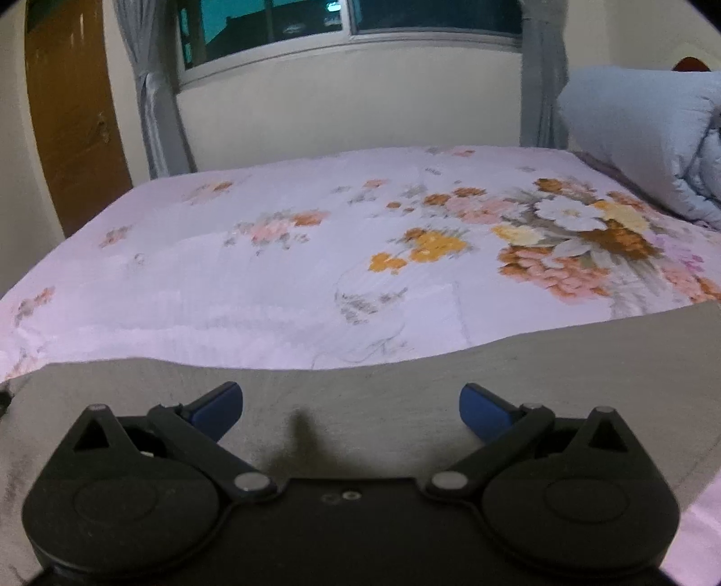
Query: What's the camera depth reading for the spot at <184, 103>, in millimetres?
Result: 1251 mm
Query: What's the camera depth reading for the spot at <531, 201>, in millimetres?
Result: 438 mm
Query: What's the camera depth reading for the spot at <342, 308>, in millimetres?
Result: 282 mm
